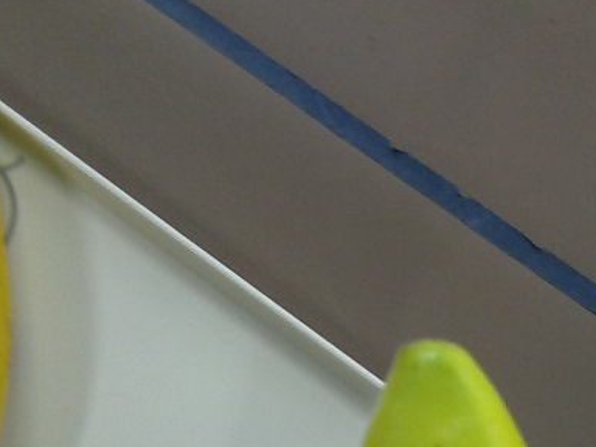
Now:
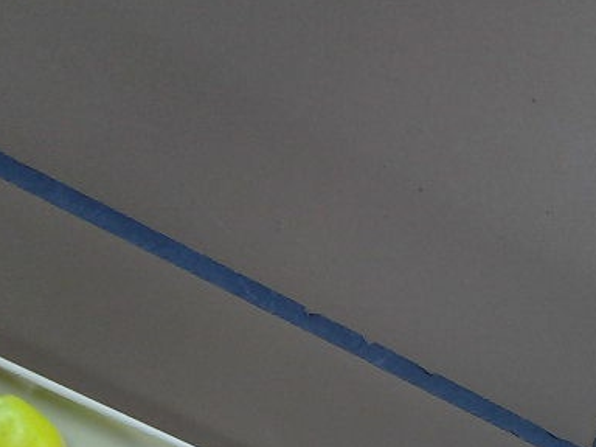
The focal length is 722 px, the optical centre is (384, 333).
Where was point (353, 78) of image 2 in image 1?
out of view
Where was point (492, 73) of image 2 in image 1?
out of view
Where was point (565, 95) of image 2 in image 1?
out of view
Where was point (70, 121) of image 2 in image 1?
out of view
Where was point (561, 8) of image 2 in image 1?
out of view
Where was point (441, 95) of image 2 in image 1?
out of view
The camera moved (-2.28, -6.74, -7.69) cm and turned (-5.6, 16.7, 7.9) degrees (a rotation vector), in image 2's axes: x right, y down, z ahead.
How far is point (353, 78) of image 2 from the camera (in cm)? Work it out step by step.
In image 1: out of view, so can't triangulate
Depth ~ 34.1 cm
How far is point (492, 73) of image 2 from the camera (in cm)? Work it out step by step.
In image 1: out of view, so can't triangulate
Depth ~ 36.0 cm
